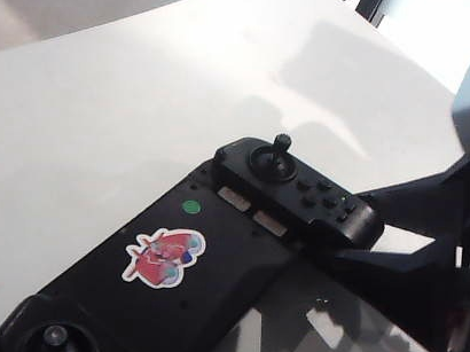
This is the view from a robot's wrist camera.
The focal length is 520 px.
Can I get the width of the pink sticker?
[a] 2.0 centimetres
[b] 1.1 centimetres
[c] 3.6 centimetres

[c]

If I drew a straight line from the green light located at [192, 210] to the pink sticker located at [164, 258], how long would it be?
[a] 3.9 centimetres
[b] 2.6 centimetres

[a]

